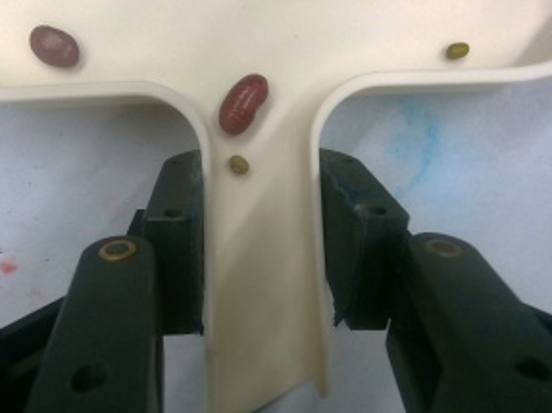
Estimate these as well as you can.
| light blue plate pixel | light blue plate not found |
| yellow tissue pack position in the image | not in view |
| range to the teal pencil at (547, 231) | not in frame |
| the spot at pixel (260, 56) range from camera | 103 mm |
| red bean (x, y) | (243, 104) |
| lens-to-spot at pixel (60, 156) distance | 106 mm |
